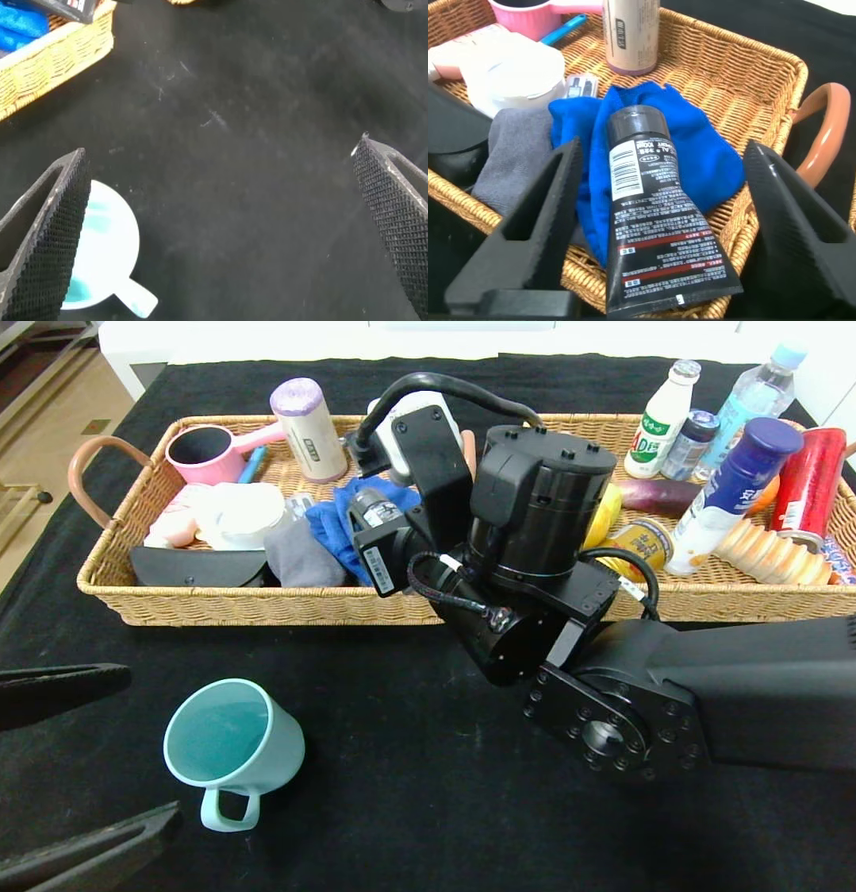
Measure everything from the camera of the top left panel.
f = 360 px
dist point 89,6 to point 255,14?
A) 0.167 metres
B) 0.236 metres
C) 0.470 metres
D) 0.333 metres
B)
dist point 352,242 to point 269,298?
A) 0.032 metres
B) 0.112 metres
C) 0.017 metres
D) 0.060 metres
B)
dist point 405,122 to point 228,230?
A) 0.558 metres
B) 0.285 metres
B)
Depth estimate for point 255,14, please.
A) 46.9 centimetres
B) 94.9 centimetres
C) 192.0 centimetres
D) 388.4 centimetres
A)
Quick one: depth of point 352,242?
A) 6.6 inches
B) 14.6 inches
B)
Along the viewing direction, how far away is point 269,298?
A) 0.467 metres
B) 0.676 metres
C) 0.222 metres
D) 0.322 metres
D)
